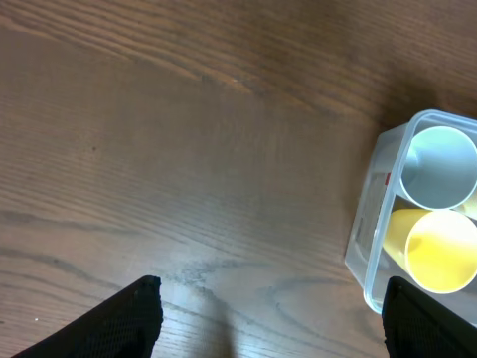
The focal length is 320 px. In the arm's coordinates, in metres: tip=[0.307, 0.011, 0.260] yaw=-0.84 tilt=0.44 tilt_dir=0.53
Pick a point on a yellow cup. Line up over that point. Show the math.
Yellow cup: at (434, 245)
Spot straight below the gripper: (243, 202)
Gap right in the picture ≈ 0.191 m
Gap up in the picture ≈ -0.036 m
Picture right, in the arm's axes = (cos(yaw), sin(yaw)) = (cos(-0.84), sin(-0.84)) = (0.667, -0.745)
Picture up, in the arm's axes = (-sin(yaw), cos(yaw)) = (0.745, 0.667)
Move = gap right · picture right + gap up · picture up = 0.191 · (0.667, -0.745) + (-0.036) · (0.745, 0.667) = (0.101, -0.166) m
Target = tip + move = (0.307, 0.011) + (0.101, -0.166) = (0.408, -0.155) m
Distance to move = √(0.101² + (-0.166)²) = 0.194 m
Lined up before moving (within 0.02 m)? 0.194 ≥ 0.02, so no
